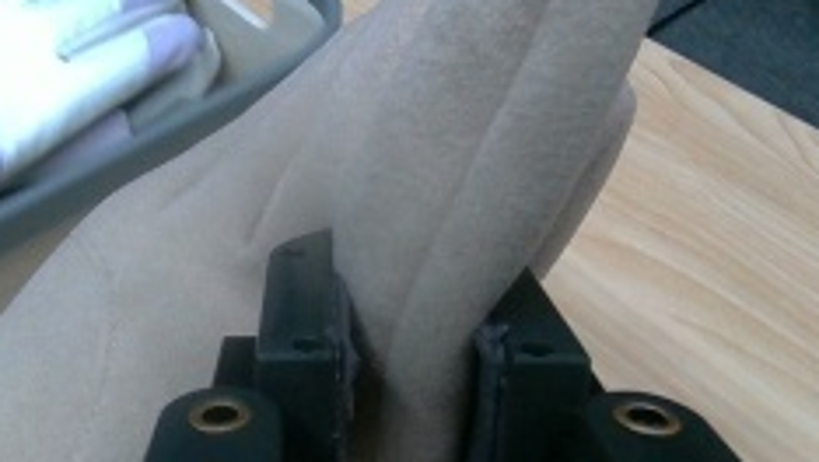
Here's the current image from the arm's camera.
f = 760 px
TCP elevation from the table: 14.6 cm.
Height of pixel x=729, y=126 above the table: 0.0 cm.
